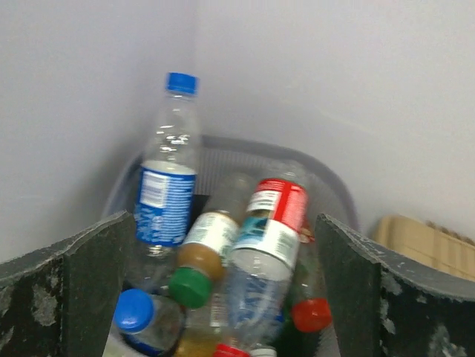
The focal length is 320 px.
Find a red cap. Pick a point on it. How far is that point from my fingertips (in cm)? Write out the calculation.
Where the fingertips would meet: at (223, 218), depth: about 14.9 cm
Red cap: at (310, 312), depth: about 32.2 cm
Ahead = object depth - fingertip depth = 32.2 - 14.9 = 17.3 cm
Right of the fingertips: about 8.1 cm
Down from the fingertips: about 11.5 cm
Straight-line distance = sqrt(ahead^2 + right^2 + down^2) = sqrt(17.3^2 + 8.1^2 + 11.5^2) = 22.3 cm
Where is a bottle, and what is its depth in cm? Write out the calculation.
Pixel: (212, 234)
Edges: (190, 231), (231, 245)
Apparent span = sqrt((231 - 190)^2 + (245 - 231)^2) = 43 px
Real span: about 4.6 cm
Depth = focal length * real span / apparent span = 320 * 4.6 / 43 = 34.2 cm
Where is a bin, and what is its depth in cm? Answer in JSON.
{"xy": [229, 154], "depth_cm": 39.5}
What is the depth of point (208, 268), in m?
0.313
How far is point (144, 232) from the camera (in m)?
0.323
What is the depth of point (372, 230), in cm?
50.9
